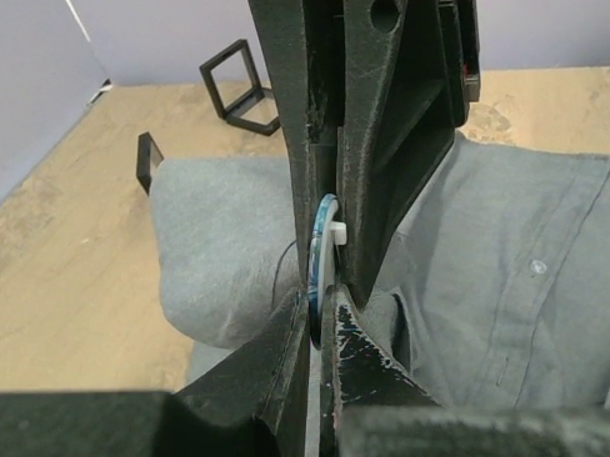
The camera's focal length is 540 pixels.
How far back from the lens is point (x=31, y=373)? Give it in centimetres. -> 43.7 cm
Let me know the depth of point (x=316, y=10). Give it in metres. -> 0.151 m
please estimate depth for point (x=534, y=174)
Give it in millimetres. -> 456 mm
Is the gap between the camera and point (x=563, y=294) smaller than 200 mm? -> nope
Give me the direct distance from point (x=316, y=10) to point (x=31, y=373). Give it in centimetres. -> 39.8 cm
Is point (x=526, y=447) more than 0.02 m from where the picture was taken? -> yep
